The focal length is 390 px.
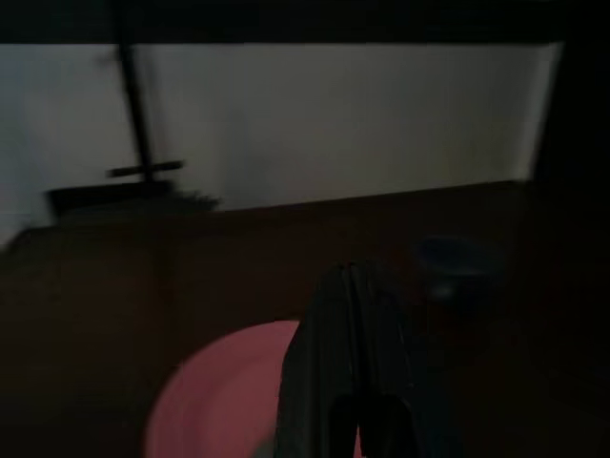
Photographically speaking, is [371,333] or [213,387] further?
[213,387]

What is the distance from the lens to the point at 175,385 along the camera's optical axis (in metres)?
0.313

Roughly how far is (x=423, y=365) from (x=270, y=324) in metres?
0.324

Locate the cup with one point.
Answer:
(449, 262)

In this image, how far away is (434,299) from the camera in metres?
0.439

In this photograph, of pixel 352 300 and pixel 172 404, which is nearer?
pixel 352 300

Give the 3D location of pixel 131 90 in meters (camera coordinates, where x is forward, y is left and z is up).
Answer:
(1.187, 0.542, 0.408)

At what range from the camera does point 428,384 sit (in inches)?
2.66

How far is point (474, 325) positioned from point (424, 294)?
0.213 ft

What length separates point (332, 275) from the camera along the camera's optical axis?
0.095 meters

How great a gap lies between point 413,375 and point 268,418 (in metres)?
0.269

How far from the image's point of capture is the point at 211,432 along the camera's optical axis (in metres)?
0.287

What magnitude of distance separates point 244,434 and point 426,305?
24.0 centimetres

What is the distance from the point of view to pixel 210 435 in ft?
0.936

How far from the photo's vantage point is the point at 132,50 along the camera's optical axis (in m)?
1.171

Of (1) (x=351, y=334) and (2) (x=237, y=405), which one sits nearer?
(1) (x=351, y=334)

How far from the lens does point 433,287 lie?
1.446 ft

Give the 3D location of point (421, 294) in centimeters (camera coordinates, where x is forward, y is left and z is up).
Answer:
(45.2, -13.2, -8.2)
